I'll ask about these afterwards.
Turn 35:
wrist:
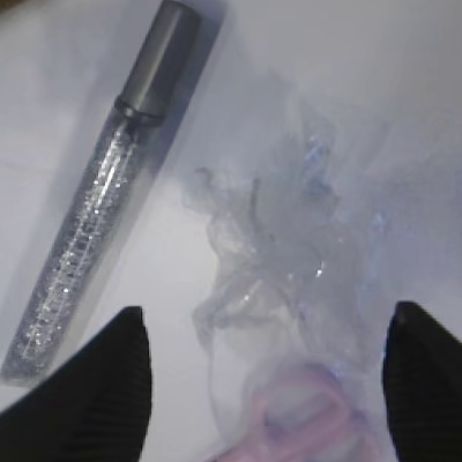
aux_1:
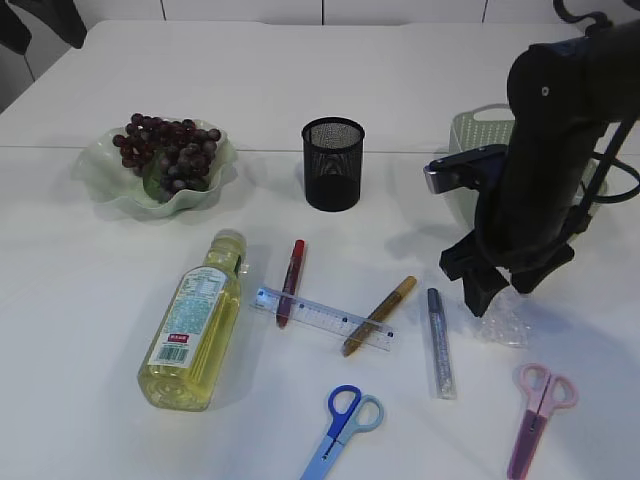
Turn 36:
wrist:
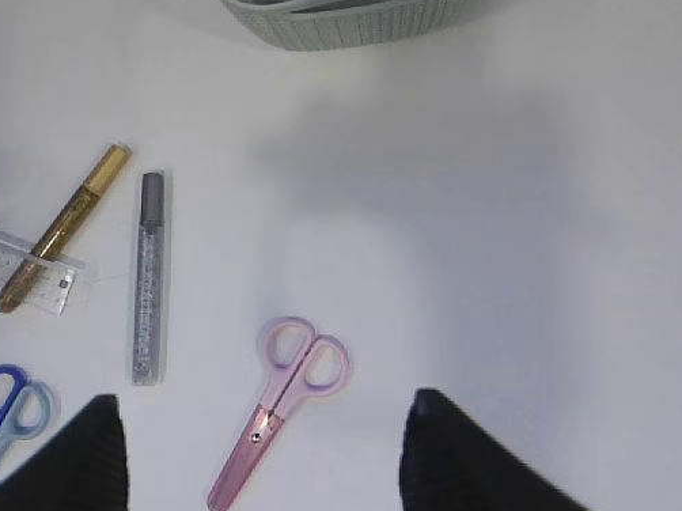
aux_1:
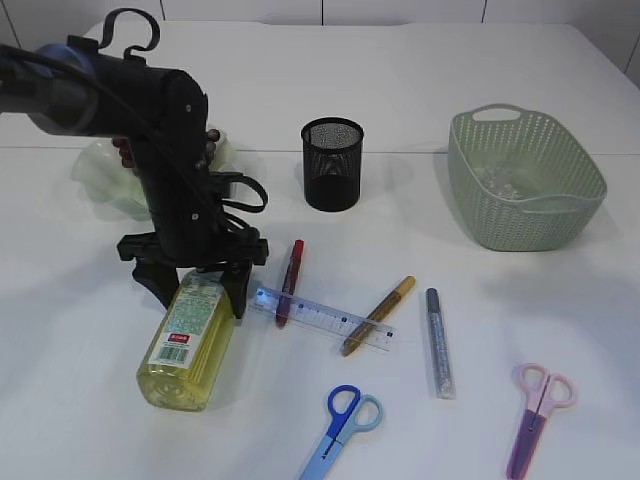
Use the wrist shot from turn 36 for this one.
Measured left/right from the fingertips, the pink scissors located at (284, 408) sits 1.8 cm right.
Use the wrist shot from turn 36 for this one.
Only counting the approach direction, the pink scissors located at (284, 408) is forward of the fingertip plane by 21.9 cm.
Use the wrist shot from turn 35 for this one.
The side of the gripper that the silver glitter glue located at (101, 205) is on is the left.
